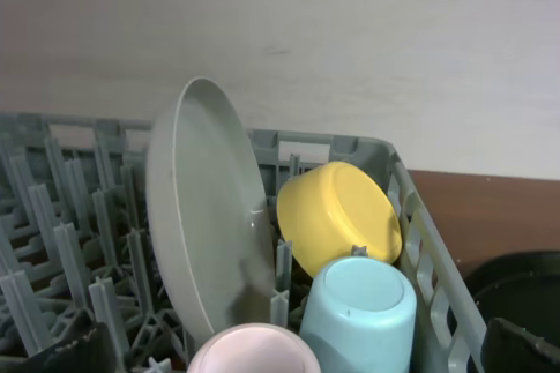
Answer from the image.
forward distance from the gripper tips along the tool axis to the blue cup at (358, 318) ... 74mm
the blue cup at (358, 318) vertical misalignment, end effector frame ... 60mm down
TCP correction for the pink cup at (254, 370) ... 19mm left, then 59mm down
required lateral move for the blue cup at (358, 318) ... right
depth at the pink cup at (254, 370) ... 159mm
